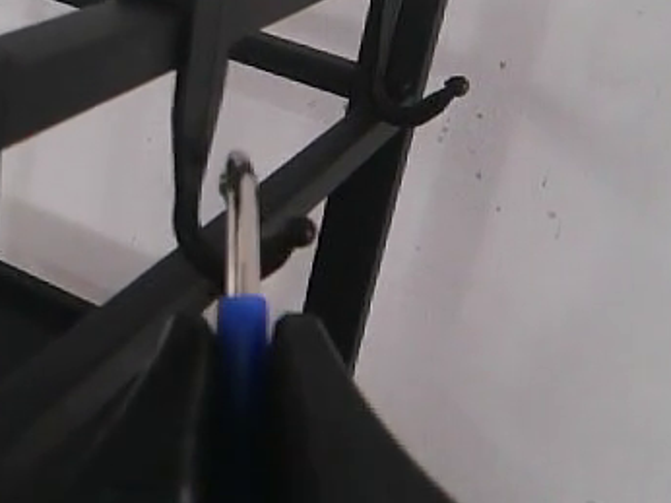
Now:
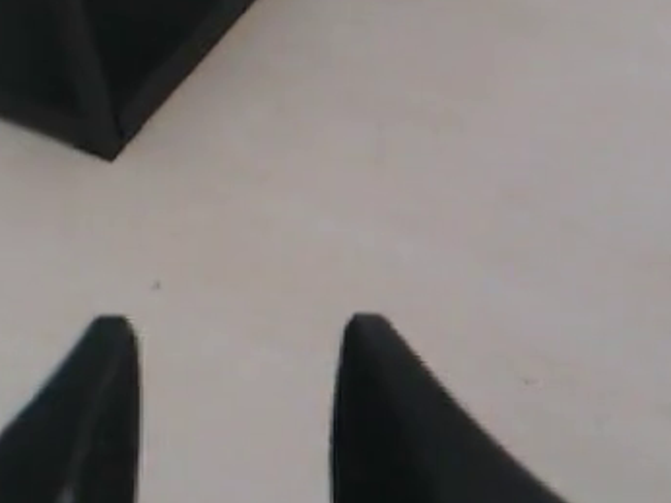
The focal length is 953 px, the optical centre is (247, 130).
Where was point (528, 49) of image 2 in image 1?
out of view
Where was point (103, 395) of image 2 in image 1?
on the gripper
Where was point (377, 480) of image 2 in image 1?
on the gripper
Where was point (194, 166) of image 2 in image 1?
out of view
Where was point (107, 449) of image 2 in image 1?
on the gripper
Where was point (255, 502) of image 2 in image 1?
out of view
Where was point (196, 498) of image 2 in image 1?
out of view
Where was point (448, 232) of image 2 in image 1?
out of view
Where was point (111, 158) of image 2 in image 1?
out of view
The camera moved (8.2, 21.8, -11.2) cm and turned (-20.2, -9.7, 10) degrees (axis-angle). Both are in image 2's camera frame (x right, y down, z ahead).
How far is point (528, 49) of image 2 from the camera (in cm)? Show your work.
Same point in image 1: out of view, so can't triangulate
Depth by eye ≈ 52.6 cm
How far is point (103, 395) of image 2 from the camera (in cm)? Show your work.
Same point in image 1: it moves with the camera, so can't triangulate
Depth by eye ≈ 9.3 cm
